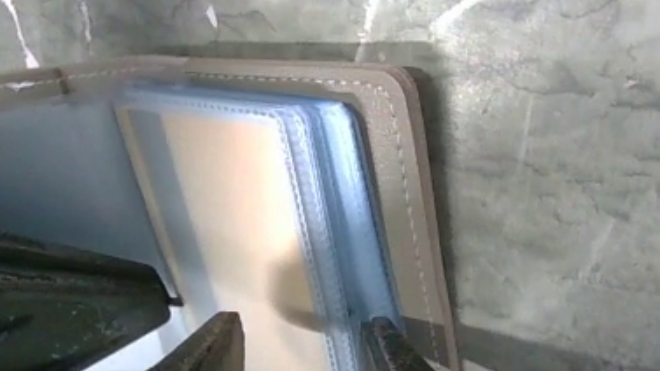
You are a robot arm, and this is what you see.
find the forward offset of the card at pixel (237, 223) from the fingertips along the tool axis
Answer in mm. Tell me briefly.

About 20 millimeters along the axis.

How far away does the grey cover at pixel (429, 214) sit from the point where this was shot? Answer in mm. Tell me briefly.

About 128 millimeters from the camera.

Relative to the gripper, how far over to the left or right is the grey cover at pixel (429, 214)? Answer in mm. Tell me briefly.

Probably 22 millimeters right.

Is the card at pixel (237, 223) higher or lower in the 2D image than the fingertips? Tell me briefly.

The card at pixel (237, 223) is higher in the 2D image.

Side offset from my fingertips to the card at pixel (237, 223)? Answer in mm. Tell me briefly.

Looks like 17 millimeters left.

